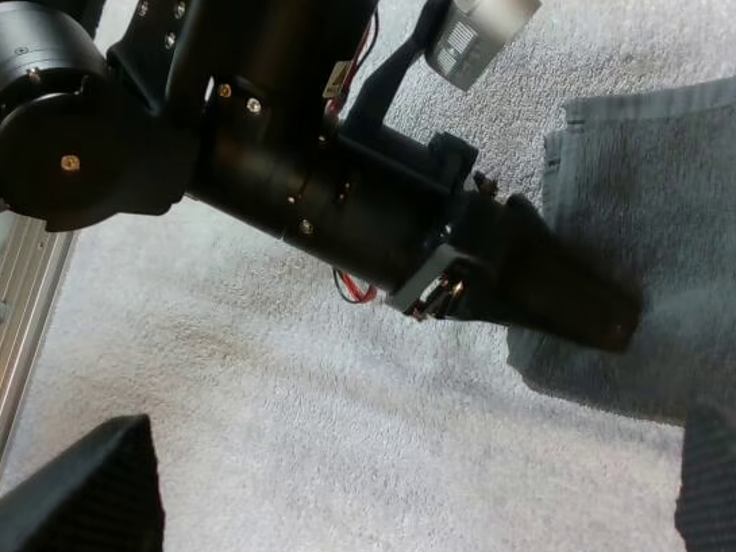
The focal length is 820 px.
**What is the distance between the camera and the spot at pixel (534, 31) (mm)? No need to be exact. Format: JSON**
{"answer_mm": 459}

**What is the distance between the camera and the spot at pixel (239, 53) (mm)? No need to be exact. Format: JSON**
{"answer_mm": 274}

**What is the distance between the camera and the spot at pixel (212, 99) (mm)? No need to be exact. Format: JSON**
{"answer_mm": 286}

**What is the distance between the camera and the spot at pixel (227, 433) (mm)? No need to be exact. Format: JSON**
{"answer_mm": 517}

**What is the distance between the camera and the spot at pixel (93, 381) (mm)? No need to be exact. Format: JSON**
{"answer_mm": 614}

